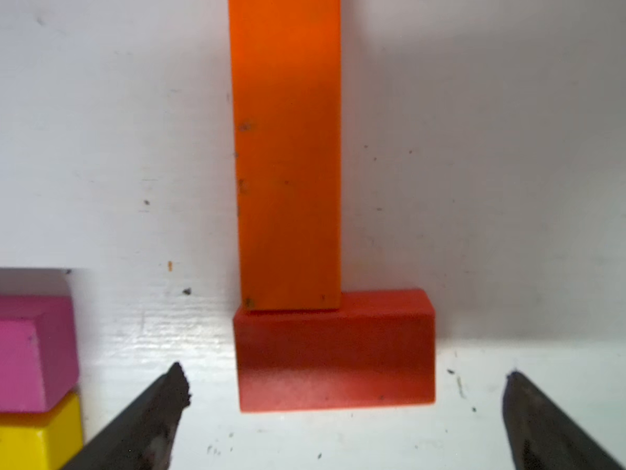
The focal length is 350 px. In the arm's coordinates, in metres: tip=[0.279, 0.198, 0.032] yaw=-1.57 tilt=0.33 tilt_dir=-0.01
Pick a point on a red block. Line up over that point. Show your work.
Red block: at (335, 350)
Spot straight below the gripper: (335, 365)
Error right in the image ≈ 0.000 m
Error up in the image ≈ 0.004 m
Image right, in the arm's axes = (cos(yaw), sin(yaw)) = (cos(-1.57), sin(-1.57)) = (0.001, -1.000)
Image up, in the arm's axes = (-sin(yaw), cos(yaw)) = (1.000, 0.001)
Move = error right × image right + error up × image up = 0.000 × (0.001, -1.000) + 0.004 × (1.000, 0.001) = (0.004, 0.000) m
Goal = tip + move = (0.279, 0.198) + (0.004, 0.000) = (0.283, 0.198) m
Distance to move = √(0.004² + 0.000²) = 0.004 m
Lined up already (within 0.02 m)? 0.004 < 0.02, so yes
